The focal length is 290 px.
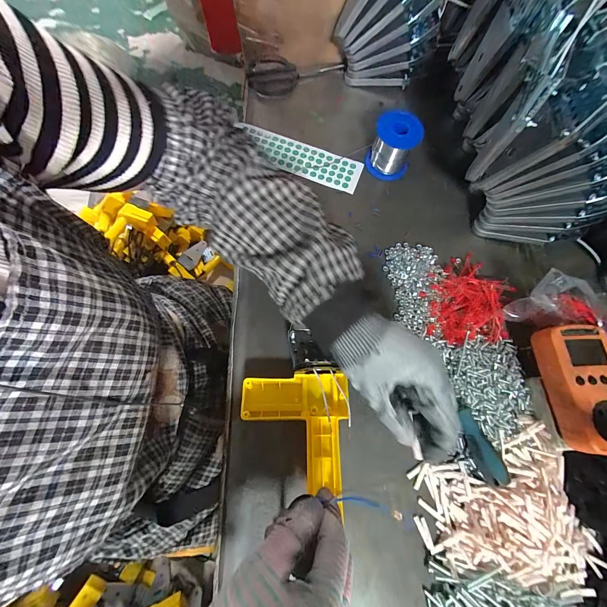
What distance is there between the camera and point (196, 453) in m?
0.381

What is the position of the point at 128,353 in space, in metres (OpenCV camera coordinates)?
(-0.125, 0.036, 0.204)

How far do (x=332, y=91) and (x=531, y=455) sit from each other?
595 mm

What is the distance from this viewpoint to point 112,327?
0.195m

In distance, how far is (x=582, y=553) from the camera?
0.291 m

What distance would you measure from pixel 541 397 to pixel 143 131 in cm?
48.6

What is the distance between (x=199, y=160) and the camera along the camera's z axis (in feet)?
0.815

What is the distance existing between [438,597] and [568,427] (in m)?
0.214

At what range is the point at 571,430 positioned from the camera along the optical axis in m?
0.292

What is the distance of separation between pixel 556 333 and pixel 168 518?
20.07 inches

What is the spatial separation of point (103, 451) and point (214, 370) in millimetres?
213

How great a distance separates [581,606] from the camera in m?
0.288

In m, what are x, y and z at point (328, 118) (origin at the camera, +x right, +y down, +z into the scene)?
(0.043, -0.321, 0.496)

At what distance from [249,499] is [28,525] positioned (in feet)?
0.610

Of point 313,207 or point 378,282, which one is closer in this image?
point 313,207

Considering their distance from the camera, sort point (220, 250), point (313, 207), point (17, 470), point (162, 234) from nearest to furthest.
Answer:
point (17, 470) → point (313, 207) → point (220, 250) → point (162, 234)

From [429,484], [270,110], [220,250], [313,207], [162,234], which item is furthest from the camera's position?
[162,234]

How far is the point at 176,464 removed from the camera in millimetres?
360

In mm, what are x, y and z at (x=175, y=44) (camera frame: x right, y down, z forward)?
(-831, -1679, 1854)

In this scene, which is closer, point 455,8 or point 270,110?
point 455,8

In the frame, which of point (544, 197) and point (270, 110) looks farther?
point (270, 110)

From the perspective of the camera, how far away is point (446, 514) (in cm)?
30.5

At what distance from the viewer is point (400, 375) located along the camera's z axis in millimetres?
210
